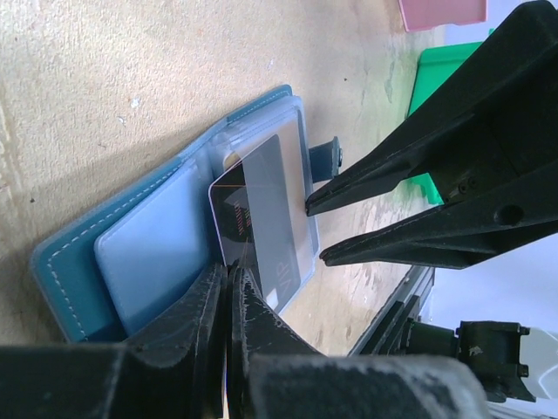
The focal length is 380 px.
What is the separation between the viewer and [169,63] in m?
0.133

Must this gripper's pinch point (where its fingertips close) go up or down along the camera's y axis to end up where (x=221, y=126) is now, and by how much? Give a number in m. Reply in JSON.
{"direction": "up", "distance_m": 0.060}

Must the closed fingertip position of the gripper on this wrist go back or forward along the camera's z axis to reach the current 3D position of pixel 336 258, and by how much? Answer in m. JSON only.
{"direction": "forward", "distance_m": 0.040}

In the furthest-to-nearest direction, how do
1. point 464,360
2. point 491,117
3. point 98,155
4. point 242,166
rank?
1. point 464,360
2. point 491,117
3. point 242,166
4. point 98,155

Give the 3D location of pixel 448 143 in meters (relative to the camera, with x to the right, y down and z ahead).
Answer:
(0.078, -0.031, 0.182)

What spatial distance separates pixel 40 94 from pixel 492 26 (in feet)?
2.555

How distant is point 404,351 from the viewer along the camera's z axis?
0.511 metres

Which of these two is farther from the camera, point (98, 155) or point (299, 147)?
point (299, 147)

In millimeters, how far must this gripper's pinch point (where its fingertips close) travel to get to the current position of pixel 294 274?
56

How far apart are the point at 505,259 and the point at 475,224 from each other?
2.214ft

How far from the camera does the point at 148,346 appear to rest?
0.231ft

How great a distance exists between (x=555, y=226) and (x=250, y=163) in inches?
5.10

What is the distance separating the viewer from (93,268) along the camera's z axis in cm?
10.0

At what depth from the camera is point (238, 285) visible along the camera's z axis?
0.376 ft

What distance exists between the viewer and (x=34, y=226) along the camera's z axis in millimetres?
96

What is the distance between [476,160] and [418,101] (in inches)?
12.57

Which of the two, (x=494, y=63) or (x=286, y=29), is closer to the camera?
(x=494, y=63)

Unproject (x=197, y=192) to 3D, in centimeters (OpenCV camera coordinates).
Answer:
(-2.9, -0.6, 13.1)

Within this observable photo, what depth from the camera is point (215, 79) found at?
156 millimetres

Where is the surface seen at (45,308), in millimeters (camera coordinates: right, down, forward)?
(-66, 28, 101)

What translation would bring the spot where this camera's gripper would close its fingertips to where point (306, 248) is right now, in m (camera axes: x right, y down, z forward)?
(0.034, -0.004, 0.058)

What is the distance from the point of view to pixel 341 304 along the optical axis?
1.079 ft

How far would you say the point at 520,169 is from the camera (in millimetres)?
171

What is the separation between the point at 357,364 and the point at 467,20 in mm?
455

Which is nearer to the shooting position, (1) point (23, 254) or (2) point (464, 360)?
(1) point (23, 254)

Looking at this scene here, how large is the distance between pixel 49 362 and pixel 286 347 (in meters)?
0.050

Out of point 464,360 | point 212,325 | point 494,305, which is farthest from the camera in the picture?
point 494,305
